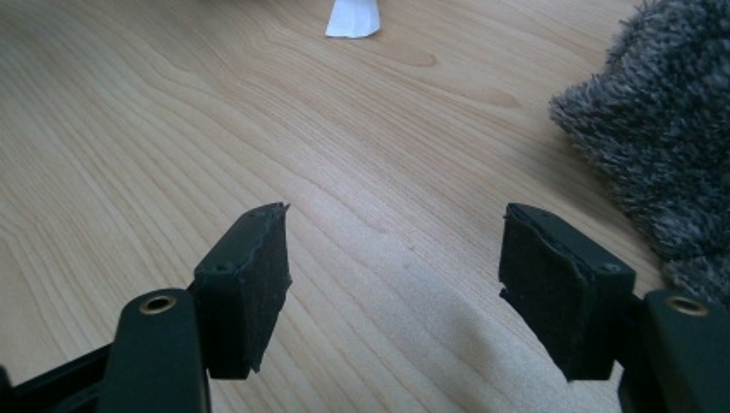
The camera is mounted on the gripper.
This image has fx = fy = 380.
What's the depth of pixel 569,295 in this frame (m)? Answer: 0.07 m
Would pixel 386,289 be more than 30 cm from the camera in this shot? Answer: no
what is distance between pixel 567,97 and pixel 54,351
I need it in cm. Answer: 22 cm
